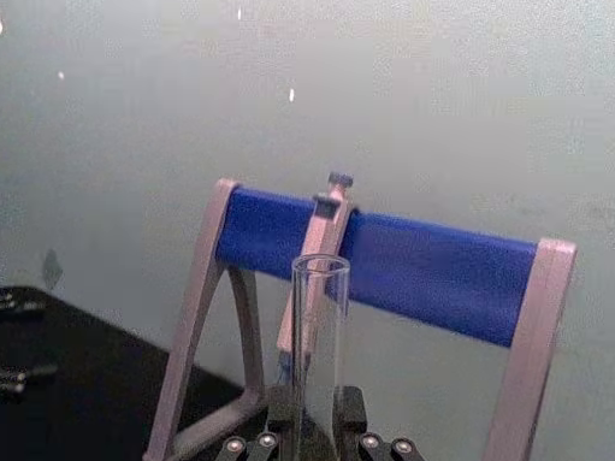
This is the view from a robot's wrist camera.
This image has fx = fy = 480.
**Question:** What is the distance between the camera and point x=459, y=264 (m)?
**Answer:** About 0.320 m.

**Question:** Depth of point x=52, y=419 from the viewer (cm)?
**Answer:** Close to 48.9 cm.

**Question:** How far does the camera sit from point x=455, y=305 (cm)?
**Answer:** Somewhere near 31.7 cm.

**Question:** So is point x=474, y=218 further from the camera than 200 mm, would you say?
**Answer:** yep

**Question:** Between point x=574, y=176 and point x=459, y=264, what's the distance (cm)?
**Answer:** 14.1 cm or so.

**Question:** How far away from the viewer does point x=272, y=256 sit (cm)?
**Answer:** Around 39.9 cm.

